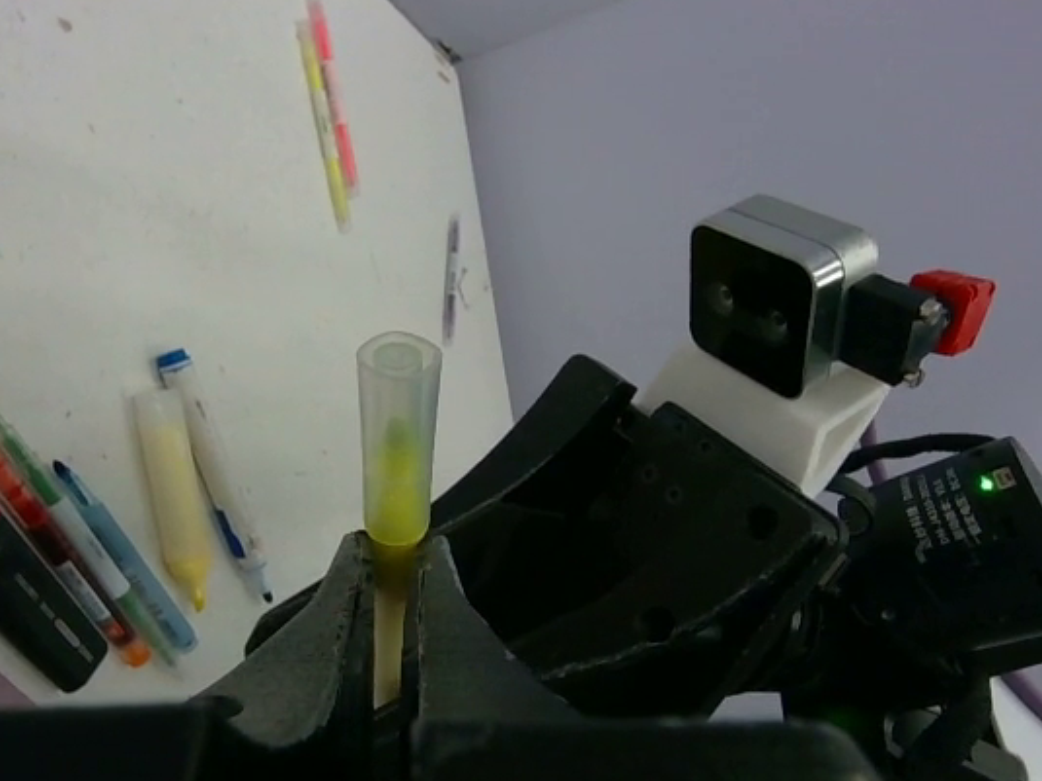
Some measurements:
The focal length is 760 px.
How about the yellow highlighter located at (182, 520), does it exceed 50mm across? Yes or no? no
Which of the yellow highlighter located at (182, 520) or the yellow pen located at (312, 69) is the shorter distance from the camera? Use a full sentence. From the camera's viewpoint, the closer of the yellow highlighter located at (182, 520) and the yellow pen located at (312, 69) is the yellow highlighter.
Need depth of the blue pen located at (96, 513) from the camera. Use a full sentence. Seen from the camera, the blue pen located at (96, 513) lies at a depth of 308mm.
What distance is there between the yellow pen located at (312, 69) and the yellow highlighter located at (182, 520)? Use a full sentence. The yellow pen located at (312, 69) and the yellow highlighter located at (182, 520) sit about 359mm from each other.
